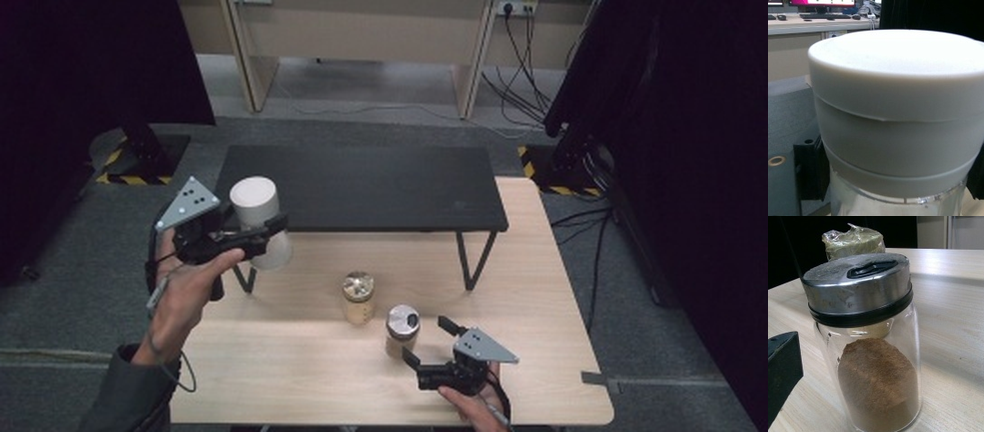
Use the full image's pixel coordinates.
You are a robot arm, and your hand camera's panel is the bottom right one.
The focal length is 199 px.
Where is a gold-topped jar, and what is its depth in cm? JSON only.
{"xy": [855, 239], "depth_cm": 17.2}
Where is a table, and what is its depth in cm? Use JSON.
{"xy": [979, 306], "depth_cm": 25.4}
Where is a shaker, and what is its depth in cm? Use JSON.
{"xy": [870, 343], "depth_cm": 9.5}
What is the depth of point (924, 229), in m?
1.739
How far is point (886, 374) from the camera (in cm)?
10.7
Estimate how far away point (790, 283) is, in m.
0.483
